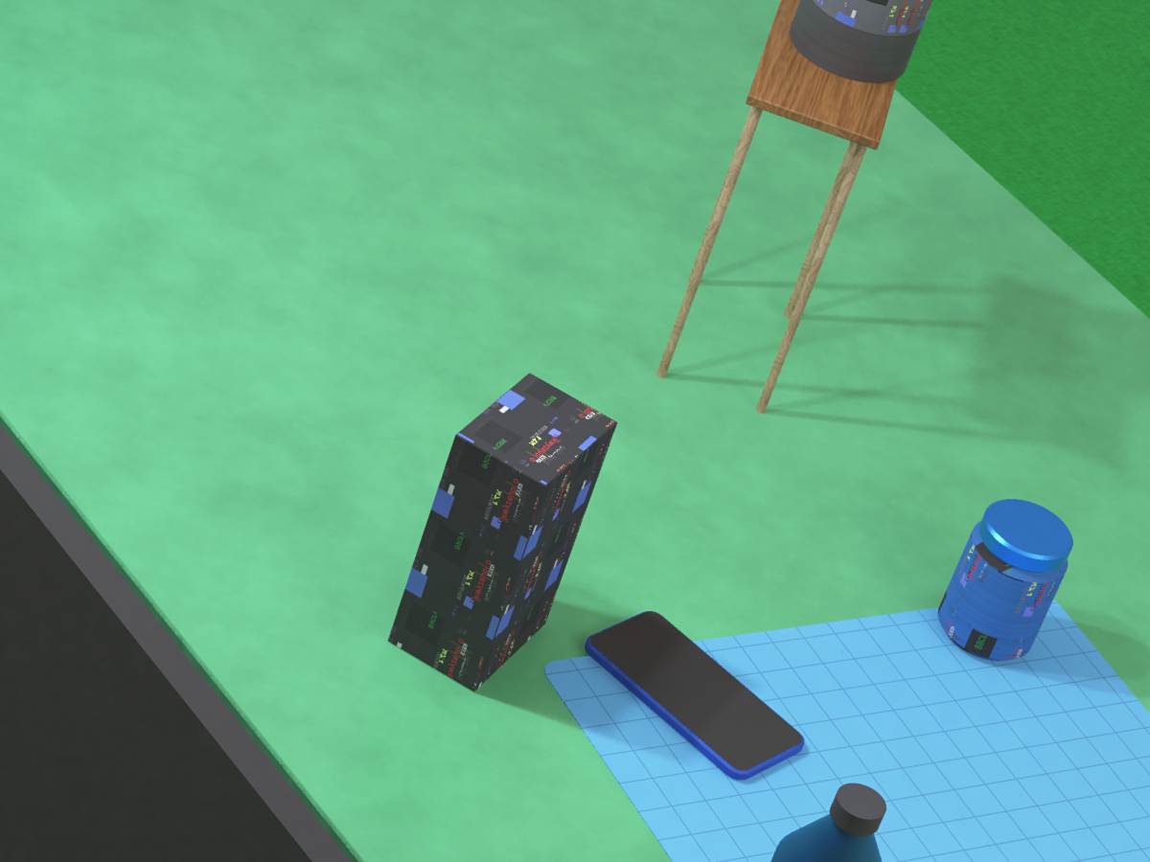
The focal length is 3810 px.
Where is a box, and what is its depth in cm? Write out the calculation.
Position in the image: (501, 531)
Edge pixels: (447, 675), (551, 386)
Apparent span = sqrt((551 - 447)^2 + (675 - 386)^2) = 307 px
Real span: about 19.8 cm
Depth = focal length * real span / apparent span = 3810 * 19.8 / 307 = 245.7 cm
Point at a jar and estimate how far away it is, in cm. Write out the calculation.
Position in the image: (1005, 579)
Edge pixels: (972, 654), (1039, 505)
Apparent span = sqrt((1039 - 972)^2 + (654 - 505)^2) = 163 px
Real span: about 11.2 cm
Depth = focal length * real span / apparent span = 3810 * 11.2 / 163 = 261.8 cm
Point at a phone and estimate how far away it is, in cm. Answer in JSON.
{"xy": [695, 694], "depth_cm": 248.4}
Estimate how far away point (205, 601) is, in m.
2.43
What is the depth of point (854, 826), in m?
2.16
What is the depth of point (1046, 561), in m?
2.56
